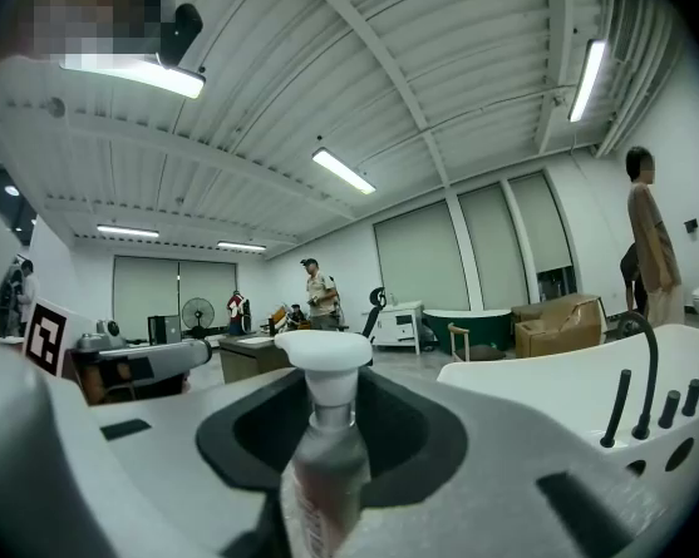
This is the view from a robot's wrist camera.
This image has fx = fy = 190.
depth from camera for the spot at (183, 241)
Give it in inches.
The camera is 153.2 in from the spot at (183, 241).
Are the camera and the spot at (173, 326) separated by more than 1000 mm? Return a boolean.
True
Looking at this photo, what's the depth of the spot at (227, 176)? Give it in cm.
I'd estimate 219.2 cm.
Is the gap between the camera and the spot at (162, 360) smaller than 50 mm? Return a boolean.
False
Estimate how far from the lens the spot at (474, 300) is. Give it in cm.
Looks like 292.6 cm.
